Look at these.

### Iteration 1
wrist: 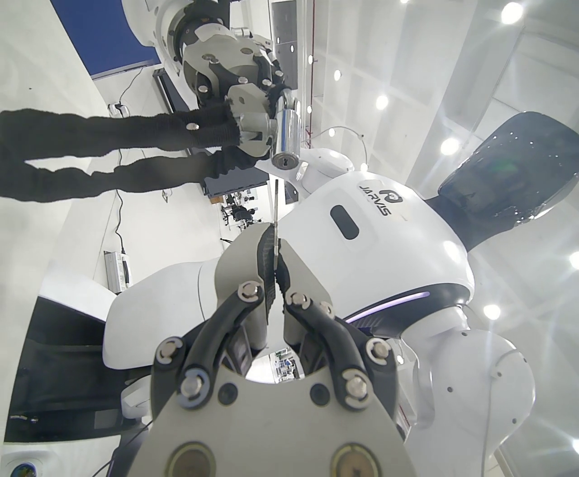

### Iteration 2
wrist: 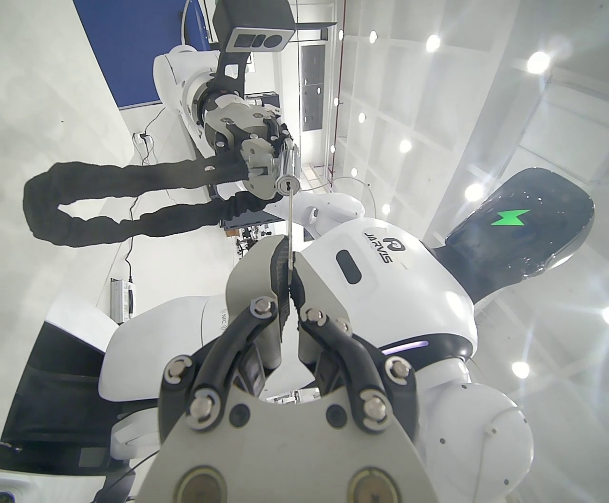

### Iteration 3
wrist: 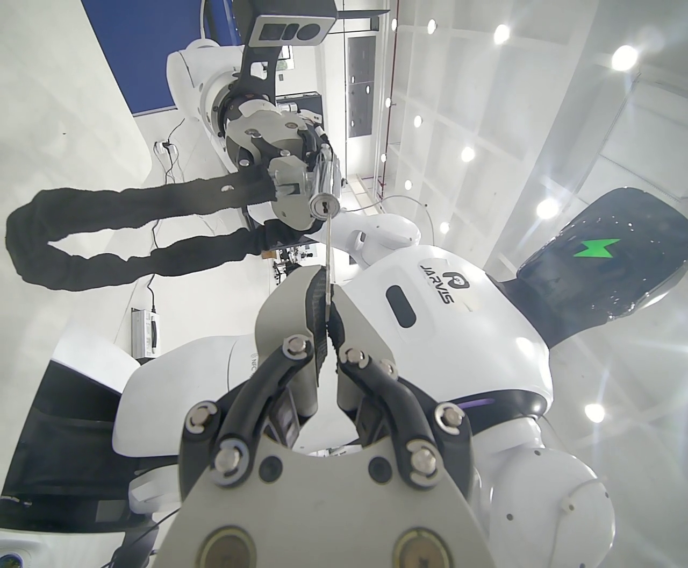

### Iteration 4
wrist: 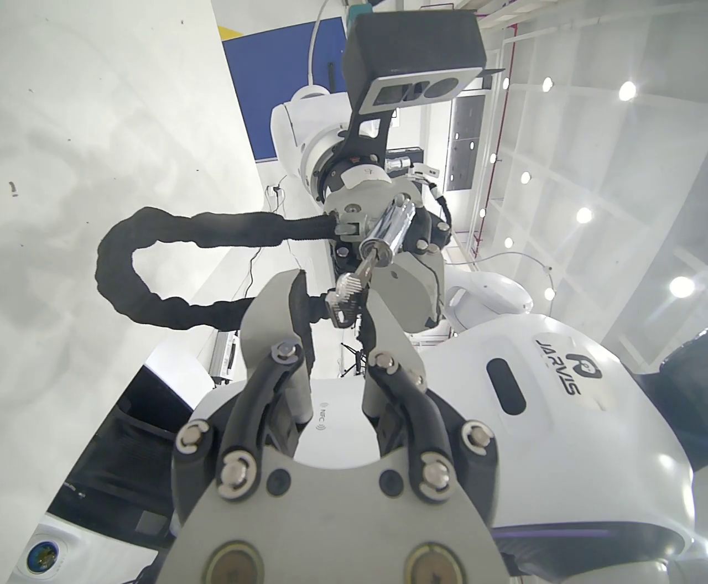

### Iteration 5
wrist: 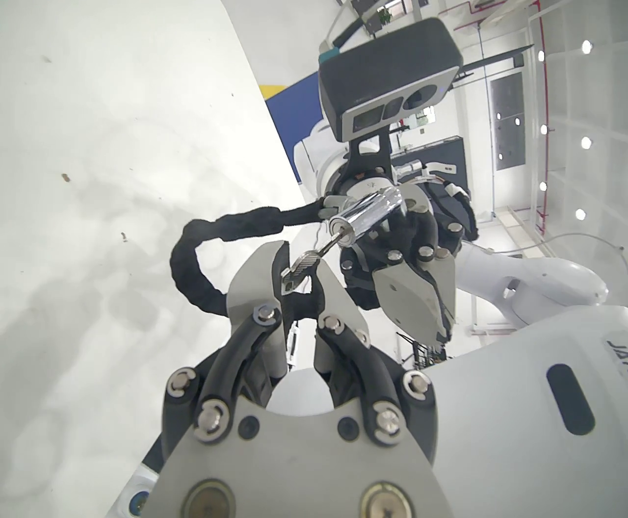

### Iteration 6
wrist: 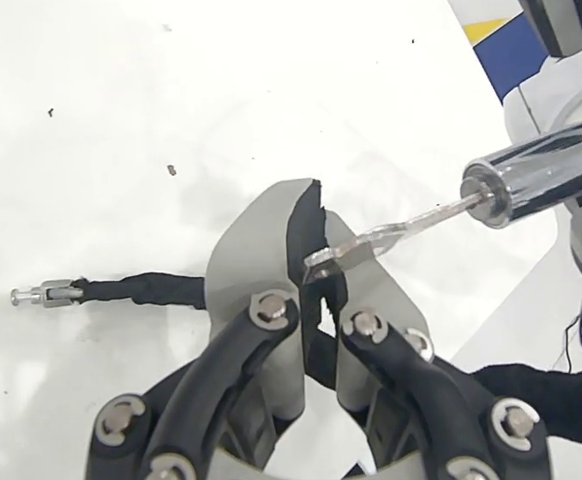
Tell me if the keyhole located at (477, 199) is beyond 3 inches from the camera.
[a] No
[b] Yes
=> b
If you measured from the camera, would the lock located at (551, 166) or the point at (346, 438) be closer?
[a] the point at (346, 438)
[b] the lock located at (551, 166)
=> b
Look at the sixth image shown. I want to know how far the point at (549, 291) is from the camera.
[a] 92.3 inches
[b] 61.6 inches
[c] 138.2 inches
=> b
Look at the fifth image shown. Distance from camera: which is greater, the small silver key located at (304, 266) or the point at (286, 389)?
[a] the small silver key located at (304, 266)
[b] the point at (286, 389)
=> b
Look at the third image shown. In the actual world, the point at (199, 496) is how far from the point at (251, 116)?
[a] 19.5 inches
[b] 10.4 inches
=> b
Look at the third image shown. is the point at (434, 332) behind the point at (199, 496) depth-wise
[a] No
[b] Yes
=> b
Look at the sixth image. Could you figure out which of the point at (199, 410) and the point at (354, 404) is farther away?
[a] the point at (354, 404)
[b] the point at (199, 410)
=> a
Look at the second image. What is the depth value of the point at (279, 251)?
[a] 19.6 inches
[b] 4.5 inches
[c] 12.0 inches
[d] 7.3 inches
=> b
